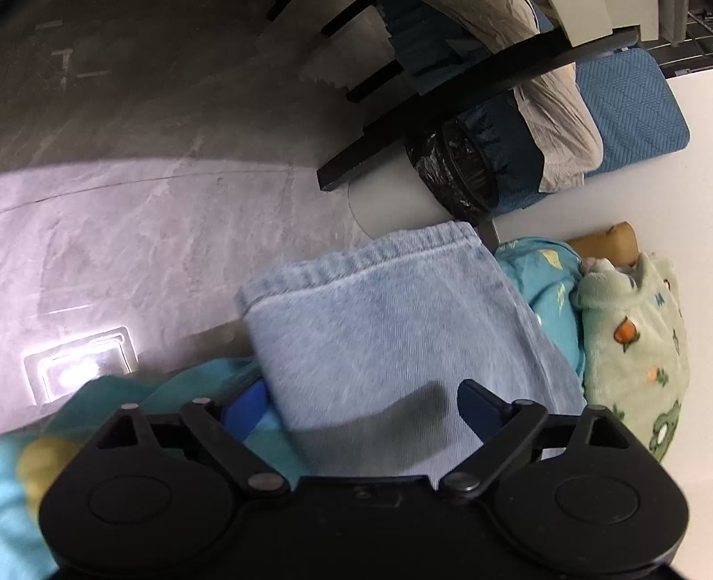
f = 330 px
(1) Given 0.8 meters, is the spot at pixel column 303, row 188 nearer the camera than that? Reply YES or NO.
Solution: YES
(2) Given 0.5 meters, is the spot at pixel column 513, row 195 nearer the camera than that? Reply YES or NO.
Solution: NO
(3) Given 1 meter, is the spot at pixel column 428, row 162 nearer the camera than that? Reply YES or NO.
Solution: YES
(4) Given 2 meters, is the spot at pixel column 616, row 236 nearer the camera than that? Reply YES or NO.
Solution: YES
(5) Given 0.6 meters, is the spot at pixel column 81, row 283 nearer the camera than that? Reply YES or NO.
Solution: YES
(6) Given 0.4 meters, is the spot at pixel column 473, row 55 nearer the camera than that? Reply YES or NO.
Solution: NO
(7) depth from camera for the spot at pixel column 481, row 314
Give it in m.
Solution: about 0.211 meters
